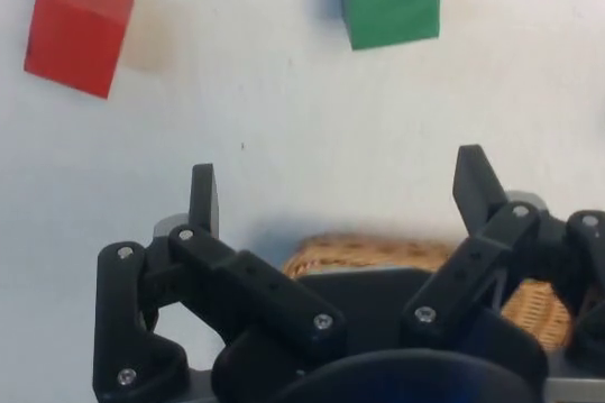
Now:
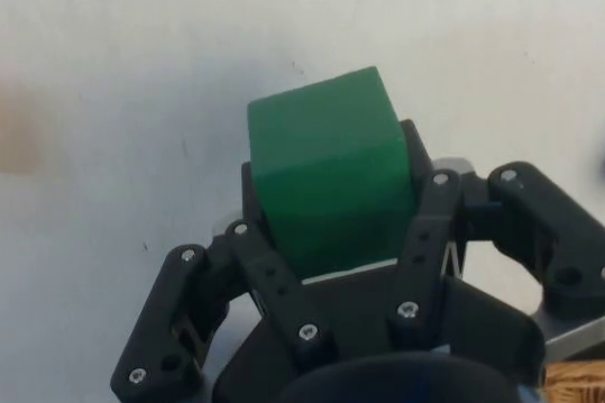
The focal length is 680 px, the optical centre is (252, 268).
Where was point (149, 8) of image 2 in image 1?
out of view
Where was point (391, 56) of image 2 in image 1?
[472, 3]
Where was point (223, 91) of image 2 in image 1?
[332, 18]
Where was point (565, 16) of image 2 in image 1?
out of view
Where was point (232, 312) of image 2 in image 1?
[302, 210]
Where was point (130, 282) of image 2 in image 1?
[223, 175]
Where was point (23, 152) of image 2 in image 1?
[158, 54]
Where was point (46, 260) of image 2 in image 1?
[158, 150]
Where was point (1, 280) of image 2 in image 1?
[118, 162]
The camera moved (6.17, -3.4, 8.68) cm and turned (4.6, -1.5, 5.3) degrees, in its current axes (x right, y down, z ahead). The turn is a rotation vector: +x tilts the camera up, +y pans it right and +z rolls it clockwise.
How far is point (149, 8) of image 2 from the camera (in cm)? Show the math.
Match in image 1: out of view, so can't triangulate
Estimated depth ≈ 32.0 cm
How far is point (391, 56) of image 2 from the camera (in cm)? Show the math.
Match in image 1: (472, 3)
Lens distortion: small
Corrected for the turn = (472, 3) rotated by (-4.6, 1.5, -5.3) degrees = (463, 43)
Shift in x = 463 - 391 = 72 px
Pixels from centre = 463 - 252 = 211 px
Depth = (focal length × move right - pixels from centre × move ahead) / shift = (680 × 6.17 - 211 × 8.68) / 72 = (4195.6 - 1831.48) / 72 = 2364.12 / 72 = 32.8 cm
